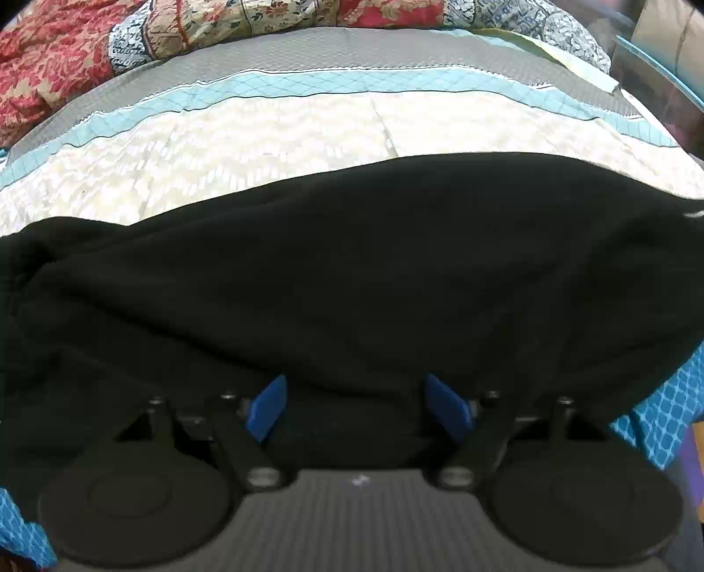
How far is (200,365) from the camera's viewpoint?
0.140 m

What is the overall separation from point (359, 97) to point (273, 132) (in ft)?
0.374

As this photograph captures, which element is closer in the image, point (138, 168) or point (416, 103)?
point (138, 168)

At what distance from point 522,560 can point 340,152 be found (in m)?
0.284

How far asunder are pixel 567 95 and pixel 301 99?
416 millimetres

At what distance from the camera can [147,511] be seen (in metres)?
0.041

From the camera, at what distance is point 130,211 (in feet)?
0.671

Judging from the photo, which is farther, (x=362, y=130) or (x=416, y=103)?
(x=416, y=103)

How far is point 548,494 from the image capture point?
1.87 inches

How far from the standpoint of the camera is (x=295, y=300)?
0.485 feet

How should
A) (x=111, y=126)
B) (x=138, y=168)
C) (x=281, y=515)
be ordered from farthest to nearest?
(x=111, y=126) > (x=138, y=168) > (x=281, y=515)

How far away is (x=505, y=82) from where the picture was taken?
36.2 centimetres

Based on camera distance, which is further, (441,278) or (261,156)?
(261,156)

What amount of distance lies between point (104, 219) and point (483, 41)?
2.337 feet

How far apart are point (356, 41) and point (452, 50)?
0.162 metres

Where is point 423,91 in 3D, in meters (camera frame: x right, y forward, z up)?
(0.075, 0.328, 0.251)

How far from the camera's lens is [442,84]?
0.337 meters

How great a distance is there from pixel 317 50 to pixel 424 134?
28.0cm

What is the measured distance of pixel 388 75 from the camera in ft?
1.139

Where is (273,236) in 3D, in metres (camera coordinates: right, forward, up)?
(-0.043, 0.156, 0.032)

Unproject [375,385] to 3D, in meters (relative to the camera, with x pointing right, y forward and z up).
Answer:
(0.006, 0.139, -0.036)

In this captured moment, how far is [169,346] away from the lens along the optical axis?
139 millimetres

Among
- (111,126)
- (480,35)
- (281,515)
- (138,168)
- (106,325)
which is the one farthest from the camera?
(480,35)
